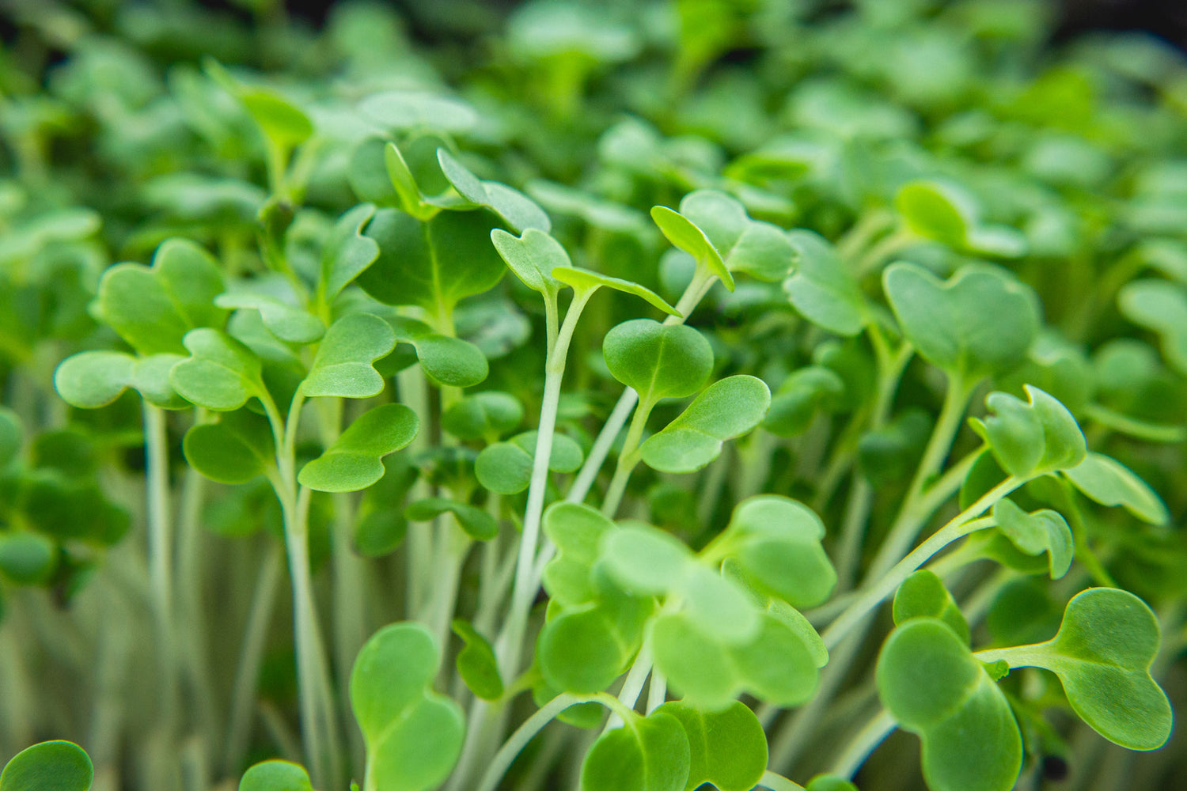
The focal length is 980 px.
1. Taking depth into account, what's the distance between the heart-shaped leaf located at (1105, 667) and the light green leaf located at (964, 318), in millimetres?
27 mm
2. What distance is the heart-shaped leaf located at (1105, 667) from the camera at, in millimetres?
64 mm
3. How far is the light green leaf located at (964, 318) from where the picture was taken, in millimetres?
76 mm
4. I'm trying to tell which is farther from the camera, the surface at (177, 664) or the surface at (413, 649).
the surface at (177, 664)
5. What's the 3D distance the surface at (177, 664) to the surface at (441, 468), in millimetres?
42 mm
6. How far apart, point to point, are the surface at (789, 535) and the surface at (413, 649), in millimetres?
23 mm
